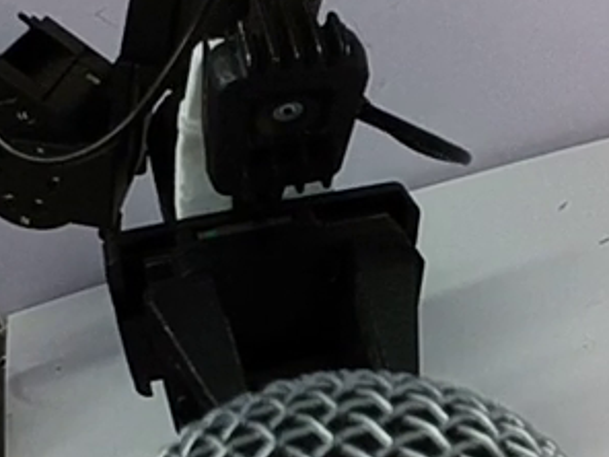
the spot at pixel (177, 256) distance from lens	0.20 m.
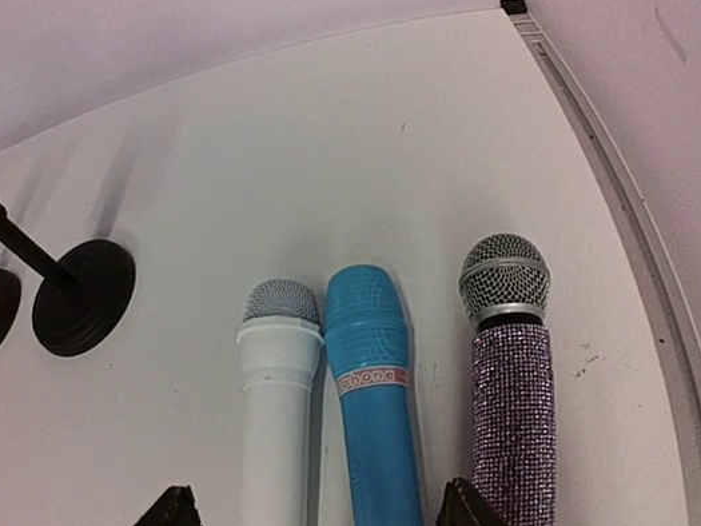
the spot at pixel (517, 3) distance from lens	0.47 m.
